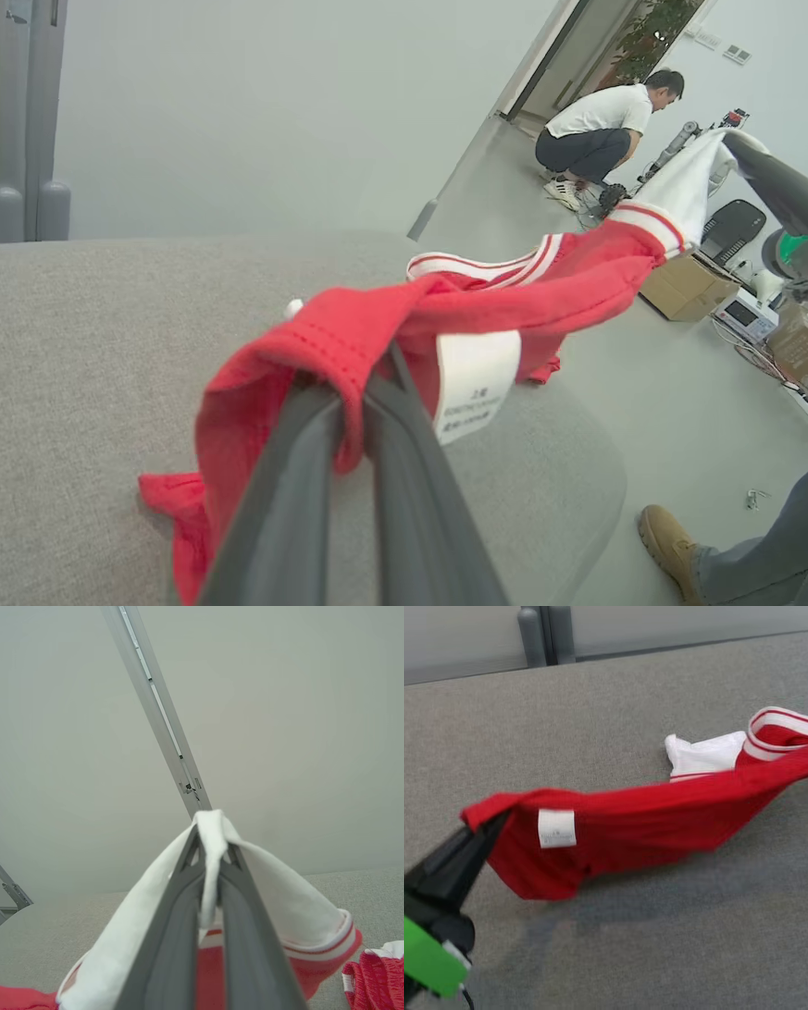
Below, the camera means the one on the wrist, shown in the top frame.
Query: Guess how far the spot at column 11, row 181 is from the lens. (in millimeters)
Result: Approximately 546 mm.
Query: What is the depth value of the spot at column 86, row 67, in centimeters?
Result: The depth is 52.9 cm.
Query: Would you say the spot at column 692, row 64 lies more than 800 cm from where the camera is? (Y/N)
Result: N.
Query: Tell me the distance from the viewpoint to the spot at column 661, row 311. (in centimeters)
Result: It's about 248.5 cm away.
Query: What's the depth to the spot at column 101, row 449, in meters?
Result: That's 0.262 m.
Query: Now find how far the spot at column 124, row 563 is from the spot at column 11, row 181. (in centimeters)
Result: Just about 59.6 cm.
